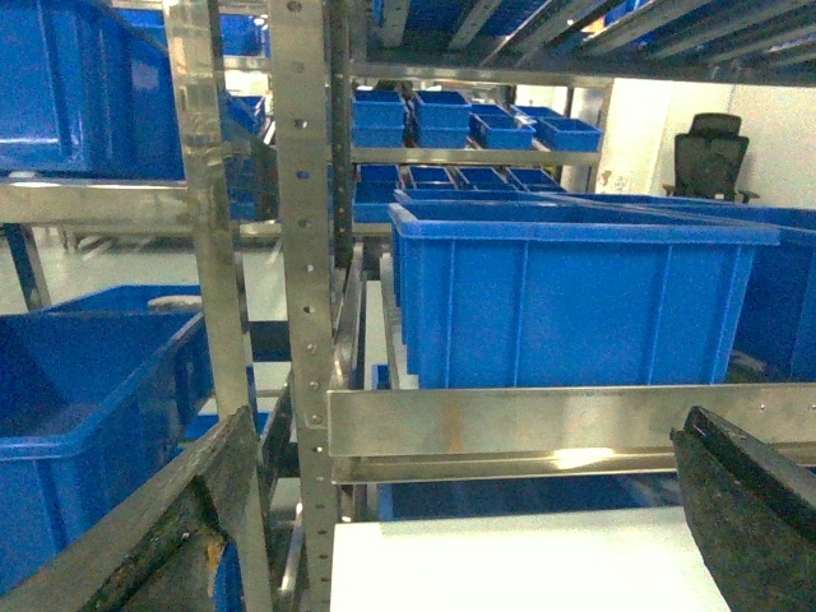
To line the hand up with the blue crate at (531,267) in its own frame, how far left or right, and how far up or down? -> 9.4 centimetres to the right, then 12.7 centimetres down
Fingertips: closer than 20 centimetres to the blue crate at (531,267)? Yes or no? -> no
